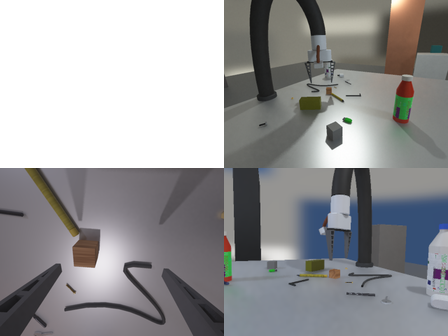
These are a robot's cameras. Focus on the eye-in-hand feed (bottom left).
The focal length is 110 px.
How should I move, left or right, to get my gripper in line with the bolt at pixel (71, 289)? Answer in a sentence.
Horizontally, the bolt at pixel (71, 289) is offset from the gripper to the left.

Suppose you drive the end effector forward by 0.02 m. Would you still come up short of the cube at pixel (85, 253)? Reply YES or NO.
YES

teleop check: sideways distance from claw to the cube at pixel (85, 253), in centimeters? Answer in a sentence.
The side offset from the fingertips to the cube at pixel (85, 253) works out to 3.4 cm left.

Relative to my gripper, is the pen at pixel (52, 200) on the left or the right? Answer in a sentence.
In the photo, the pen at pixel (52, 200) is found to the left of the gripper.

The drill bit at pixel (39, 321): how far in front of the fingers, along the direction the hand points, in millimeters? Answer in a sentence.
The along-axis distance from the fingertips to the drill bit at pixel (39, 321) works out to 57 mm.

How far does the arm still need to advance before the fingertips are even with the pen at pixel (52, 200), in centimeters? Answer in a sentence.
Looking down the gripper's axis, the fingertips are behind the pen at pixel (52, 200) by 5.3 cm.

